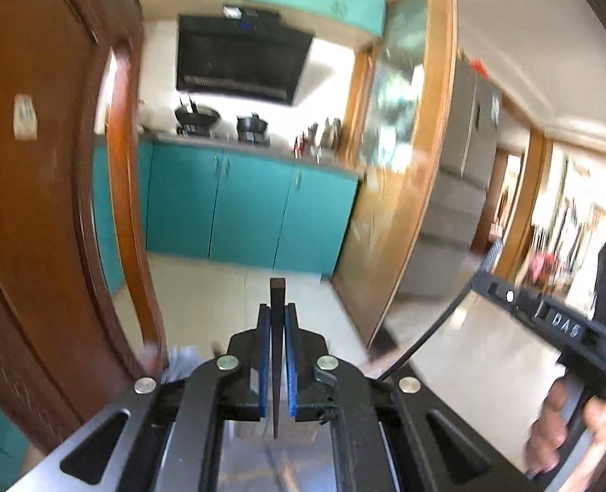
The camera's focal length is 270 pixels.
Which is closest to the camera between the spot at pixel x=360, y=263 and the spot at pixel x=352, y=408?
The spot at pixel x=352, y=408.
Which is closest to the camera between the spot at pixel x=377, y=275 and the spot at pixel x=193, y=96?
The spot at pixel x=377, y=275.
Give the depth of the spot at pixel x=275, y=37 relative to the camera. [metres]
1.30 m.
So how far away from us is the spot at pixel x=230, y=304 in this picture, in metres?
1.34 m.
Is the spot at pixel x=247, y=308 less than 1 m out from the lens?
No.
What's the spatial distance between the spot at pixel x=193, y=96 and the spot at pixel x=275, y=37, in metres?
0.74 m.
